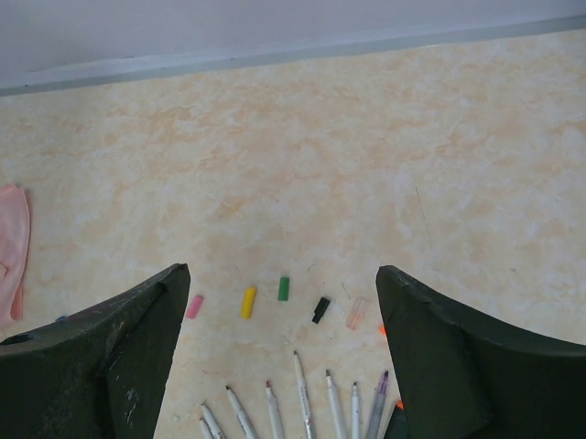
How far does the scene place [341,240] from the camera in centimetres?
48.4

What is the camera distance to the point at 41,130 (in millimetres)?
656

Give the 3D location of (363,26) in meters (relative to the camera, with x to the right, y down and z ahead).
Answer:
(0.110, -0.309, 0.560)

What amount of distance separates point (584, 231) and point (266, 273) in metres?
0.397

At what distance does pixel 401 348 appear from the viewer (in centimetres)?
11.9

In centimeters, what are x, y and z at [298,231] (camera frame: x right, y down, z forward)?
(0.7, 1.3, 50.0)

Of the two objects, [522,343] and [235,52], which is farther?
[235,52]

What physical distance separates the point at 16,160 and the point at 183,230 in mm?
378

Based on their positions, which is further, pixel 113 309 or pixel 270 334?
pixel 270 334

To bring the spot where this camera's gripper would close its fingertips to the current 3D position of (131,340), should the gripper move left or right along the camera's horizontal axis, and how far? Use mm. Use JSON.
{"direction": "left", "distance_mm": 39}

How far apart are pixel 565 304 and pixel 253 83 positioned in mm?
531

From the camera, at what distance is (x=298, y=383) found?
43.6 cm

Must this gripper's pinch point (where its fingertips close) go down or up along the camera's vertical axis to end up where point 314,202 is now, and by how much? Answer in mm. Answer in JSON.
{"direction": "up", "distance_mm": 48}

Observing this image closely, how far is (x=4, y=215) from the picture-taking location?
1.998 feet

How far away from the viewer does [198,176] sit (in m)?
0.558

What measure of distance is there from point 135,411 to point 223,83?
0.585 meters

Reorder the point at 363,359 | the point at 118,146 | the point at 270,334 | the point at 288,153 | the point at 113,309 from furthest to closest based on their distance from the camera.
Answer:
the point at 118,146
the point at 288,153
the point at 270,334
the point at 363,359
the point at 113,309

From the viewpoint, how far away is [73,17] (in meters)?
0.561

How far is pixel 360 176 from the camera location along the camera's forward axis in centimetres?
50.6

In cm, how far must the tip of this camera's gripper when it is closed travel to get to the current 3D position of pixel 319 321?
32.4

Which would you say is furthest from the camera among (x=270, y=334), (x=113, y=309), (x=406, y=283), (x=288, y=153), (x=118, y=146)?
(x=118, y=146)

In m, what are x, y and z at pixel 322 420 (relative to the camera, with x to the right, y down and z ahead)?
(0.036, 0.236, 0.424)

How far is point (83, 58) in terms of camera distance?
0.648 meters

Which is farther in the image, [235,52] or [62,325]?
[235,52]

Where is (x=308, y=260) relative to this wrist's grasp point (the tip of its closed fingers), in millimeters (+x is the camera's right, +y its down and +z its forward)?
(24, 31, 336)

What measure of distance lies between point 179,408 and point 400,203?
1.298ft

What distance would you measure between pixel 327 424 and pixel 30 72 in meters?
0.804
